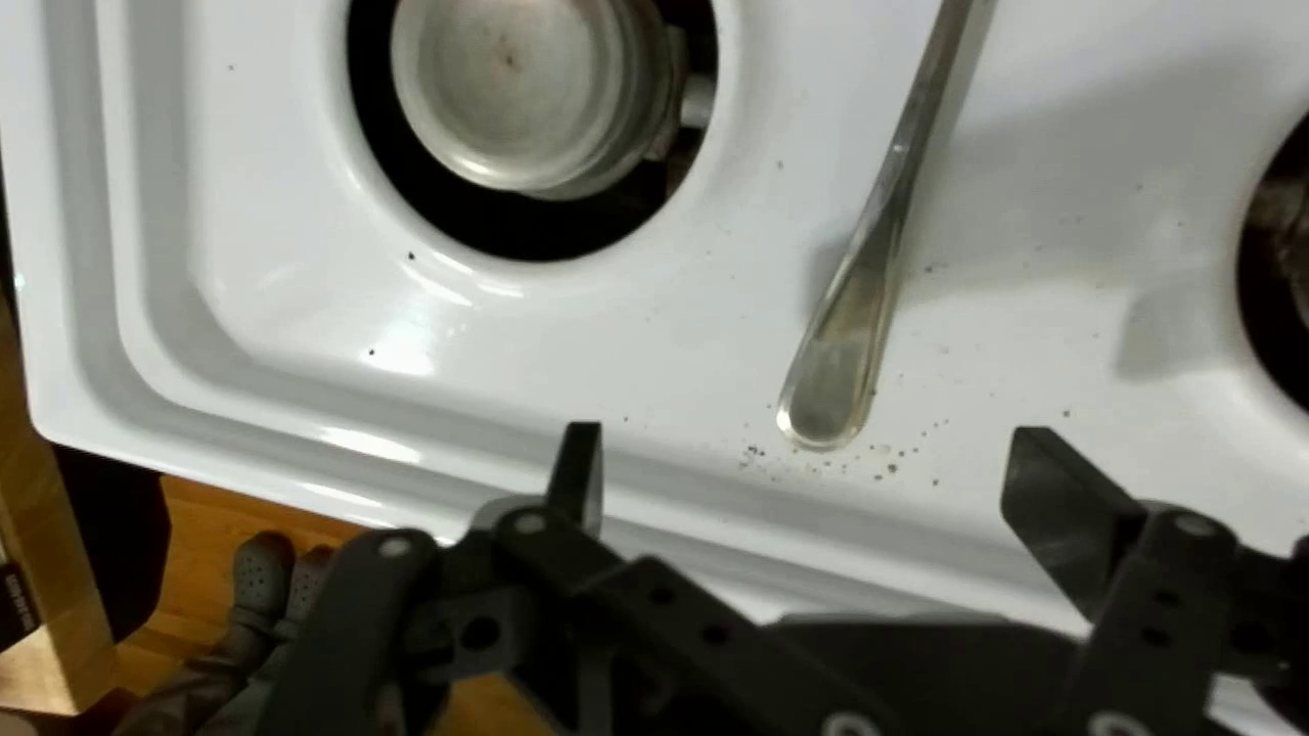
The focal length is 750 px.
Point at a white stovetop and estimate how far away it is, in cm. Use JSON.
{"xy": [348, 379], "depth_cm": 24.0}
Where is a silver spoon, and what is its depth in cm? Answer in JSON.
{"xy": [829, 386], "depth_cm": 20.8}
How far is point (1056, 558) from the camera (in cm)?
14.0
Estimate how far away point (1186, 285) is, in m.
0.183
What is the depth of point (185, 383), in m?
0.237
